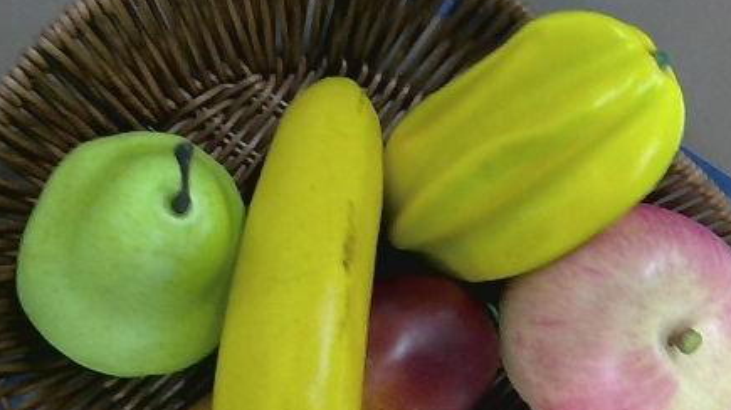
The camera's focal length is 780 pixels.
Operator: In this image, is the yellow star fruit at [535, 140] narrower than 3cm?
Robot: no
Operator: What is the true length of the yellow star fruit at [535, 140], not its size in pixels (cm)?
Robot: 8.9cm or so.
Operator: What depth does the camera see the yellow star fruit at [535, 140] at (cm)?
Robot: 20.8cm from the camera.
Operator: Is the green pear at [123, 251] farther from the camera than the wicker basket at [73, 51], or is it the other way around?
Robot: The more distant is the wicker basket.
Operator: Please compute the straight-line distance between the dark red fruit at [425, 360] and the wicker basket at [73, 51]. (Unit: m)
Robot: Close to 0.144m.
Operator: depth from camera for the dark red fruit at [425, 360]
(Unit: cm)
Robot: 22.8cm or so.
